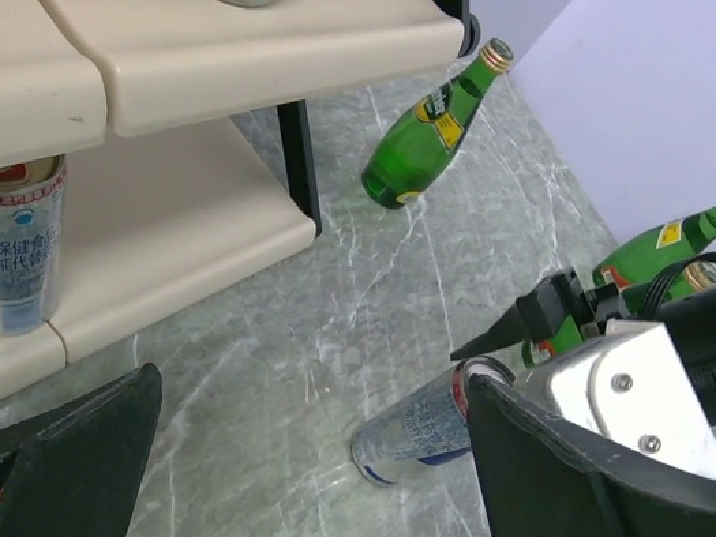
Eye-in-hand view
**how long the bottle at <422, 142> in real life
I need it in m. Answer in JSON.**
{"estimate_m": 0.188}

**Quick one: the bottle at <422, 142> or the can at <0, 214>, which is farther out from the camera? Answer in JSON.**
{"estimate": "bottle"}

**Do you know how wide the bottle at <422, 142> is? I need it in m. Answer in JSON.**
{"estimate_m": 0.055}

